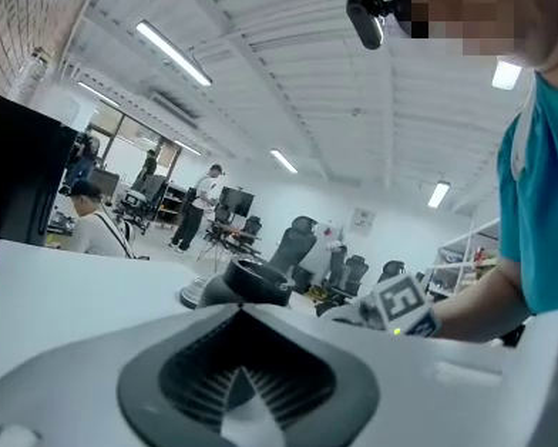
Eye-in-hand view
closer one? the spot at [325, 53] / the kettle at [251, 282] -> the kettle at [251, 282]
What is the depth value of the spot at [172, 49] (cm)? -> ~179 cm
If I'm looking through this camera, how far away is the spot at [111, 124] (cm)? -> ~351 cm
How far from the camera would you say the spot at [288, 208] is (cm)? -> ~459 cm
